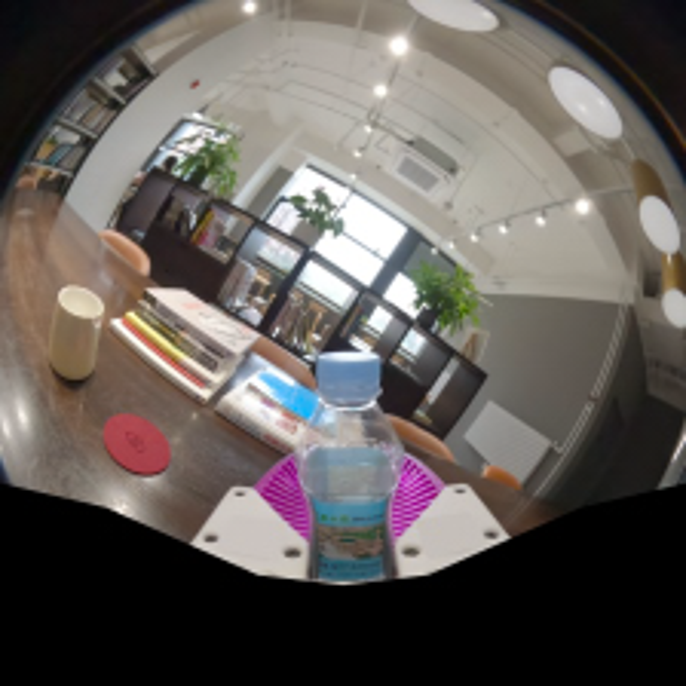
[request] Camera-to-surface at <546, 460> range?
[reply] 7.0ft.
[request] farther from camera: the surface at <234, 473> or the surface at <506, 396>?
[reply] The surface at <506, 396>.
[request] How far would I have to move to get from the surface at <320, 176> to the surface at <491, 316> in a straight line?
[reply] 16.5ft.
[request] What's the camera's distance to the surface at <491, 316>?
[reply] 15.7ft.
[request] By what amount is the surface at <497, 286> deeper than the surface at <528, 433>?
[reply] 8.0ft.
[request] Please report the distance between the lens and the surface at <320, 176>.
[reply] 18.2ft.
